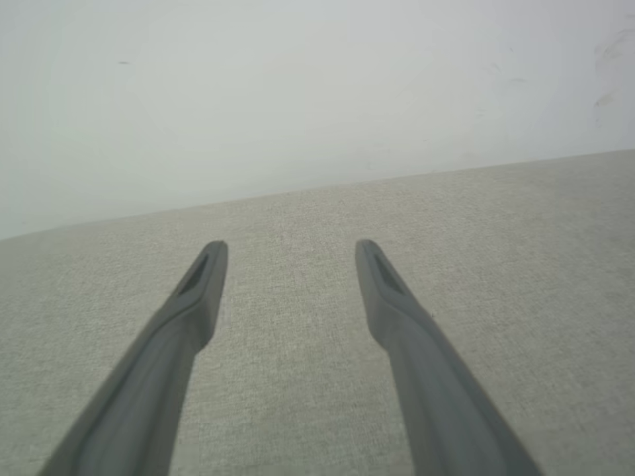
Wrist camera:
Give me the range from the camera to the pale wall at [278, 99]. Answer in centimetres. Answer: 52.5
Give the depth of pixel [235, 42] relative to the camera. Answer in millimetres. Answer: 471
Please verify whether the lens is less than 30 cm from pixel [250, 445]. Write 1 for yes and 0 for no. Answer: 1
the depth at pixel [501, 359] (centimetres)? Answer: 19.1
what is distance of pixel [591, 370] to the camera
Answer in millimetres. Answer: 182
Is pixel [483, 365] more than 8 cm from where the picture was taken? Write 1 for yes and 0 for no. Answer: 1
